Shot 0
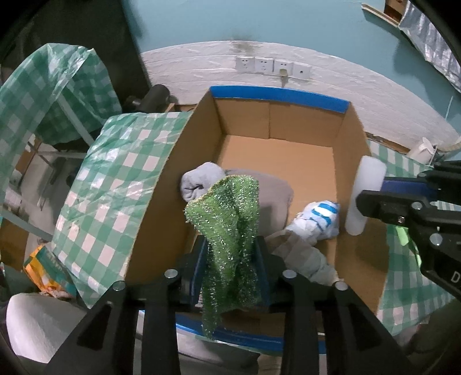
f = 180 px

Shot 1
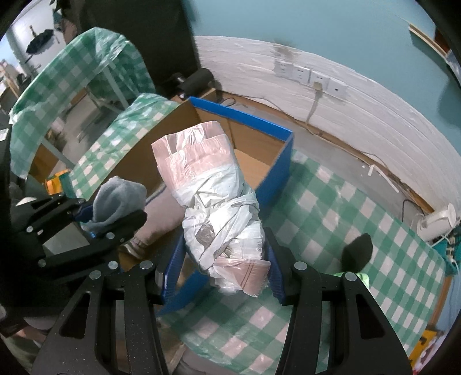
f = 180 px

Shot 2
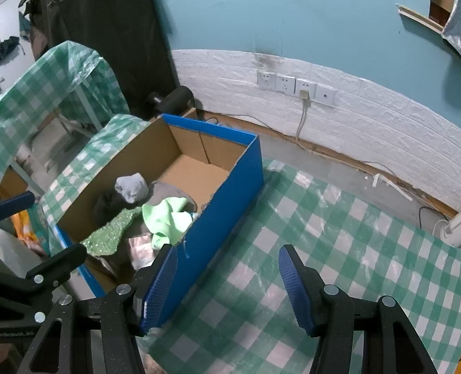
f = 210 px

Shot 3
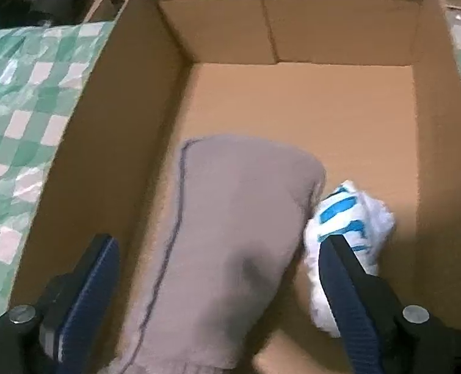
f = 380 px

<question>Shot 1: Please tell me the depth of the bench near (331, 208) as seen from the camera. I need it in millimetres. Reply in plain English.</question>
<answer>Somewhere near 283mm.</answer>
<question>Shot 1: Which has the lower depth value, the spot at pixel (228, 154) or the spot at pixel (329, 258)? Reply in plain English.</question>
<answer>The spot at pixel (228, 154), I think.</answer>
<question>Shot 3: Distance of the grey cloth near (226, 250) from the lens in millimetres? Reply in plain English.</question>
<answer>It's about 229mm away.</answer>
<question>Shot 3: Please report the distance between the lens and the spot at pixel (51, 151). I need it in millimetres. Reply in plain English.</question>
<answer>The camera is 358mm from the spot at pixel (51, 151).</answer>
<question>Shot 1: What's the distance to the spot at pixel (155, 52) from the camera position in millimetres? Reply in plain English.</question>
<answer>About 649mm.</answer>
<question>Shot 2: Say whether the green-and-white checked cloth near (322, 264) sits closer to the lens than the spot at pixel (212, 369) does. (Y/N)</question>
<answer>N</answer>
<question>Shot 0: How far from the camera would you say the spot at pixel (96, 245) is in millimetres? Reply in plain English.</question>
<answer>Estimated at 254mm.</answer>
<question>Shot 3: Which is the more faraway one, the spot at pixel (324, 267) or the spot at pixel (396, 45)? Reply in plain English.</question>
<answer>Looks like the spot at pixel (396, 45).</answer>
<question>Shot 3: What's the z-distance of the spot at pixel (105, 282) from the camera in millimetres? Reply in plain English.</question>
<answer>About 100mm from the camera.</answer>
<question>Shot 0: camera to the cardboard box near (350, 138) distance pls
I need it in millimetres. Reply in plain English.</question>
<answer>That's 201mm.</answer>
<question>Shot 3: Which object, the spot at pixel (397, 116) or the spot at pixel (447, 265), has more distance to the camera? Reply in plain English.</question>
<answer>The spot at pixel (397, 116), by depth.</answer>
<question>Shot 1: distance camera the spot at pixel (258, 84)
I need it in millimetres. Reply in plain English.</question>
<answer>The depth is 809mm.</answer>
